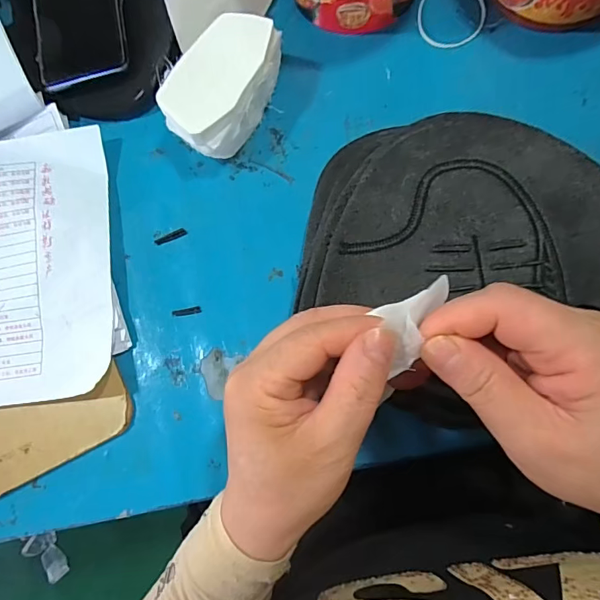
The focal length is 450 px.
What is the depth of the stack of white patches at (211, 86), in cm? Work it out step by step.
Endpoints: (271, 19), (182, 140)
Physical span ≈ 11.0 cm
Span in the image = √((271 - 182)² + (140 - 19)²) = 150 px
Distance = focal length · physical span / span in the image = 450 · 11.0 / 150 = 33.0 cm
